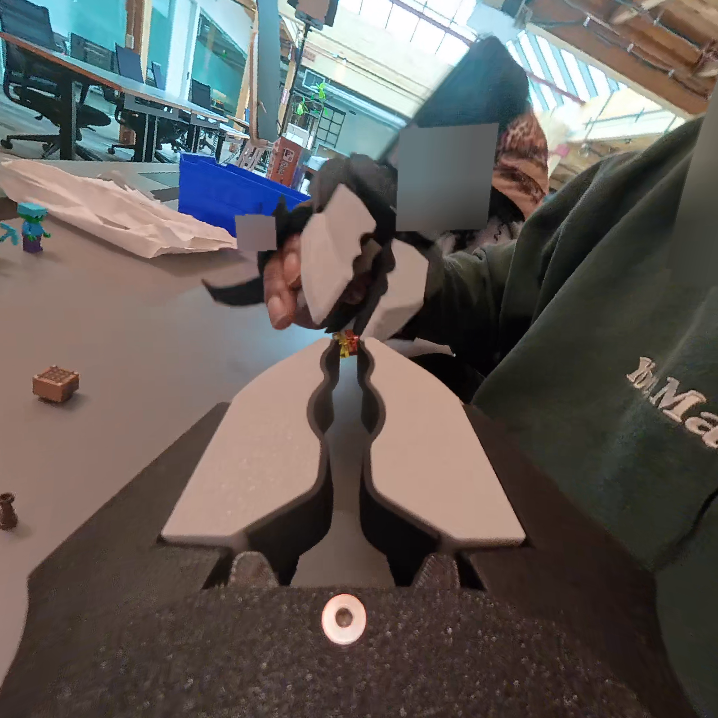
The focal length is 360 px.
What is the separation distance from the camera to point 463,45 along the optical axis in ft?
16.005

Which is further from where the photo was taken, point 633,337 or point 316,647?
point 633,337

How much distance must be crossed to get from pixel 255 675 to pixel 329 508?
0.036m

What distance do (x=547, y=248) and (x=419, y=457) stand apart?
38.3 cm

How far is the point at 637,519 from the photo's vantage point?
202 millimetres

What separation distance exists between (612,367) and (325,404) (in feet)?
0.824

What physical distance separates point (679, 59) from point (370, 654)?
6360 mm

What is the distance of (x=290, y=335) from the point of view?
414mm

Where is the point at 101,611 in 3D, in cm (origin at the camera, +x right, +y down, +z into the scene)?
(-3.7, 3.7, 5.0)

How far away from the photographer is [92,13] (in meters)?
4.503

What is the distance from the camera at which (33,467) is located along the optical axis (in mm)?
179

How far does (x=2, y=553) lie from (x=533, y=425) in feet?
1.068

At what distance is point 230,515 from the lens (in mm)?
65

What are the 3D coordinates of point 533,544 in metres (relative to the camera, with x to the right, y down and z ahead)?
(0.030, 0.033, 0.063)

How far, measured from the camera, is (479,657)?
0.045 meters

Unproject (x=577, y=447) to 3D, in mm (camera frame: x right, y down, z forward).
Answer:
(151, 62, 253)

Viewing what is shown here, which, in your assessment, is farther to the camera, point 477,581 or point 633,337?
point 633,337

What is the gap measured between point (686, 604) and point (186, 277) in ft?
1.624

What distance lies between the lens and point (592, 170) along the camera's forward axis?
1.228 ft

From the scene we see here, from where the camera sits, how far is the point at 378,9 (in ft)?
16.635
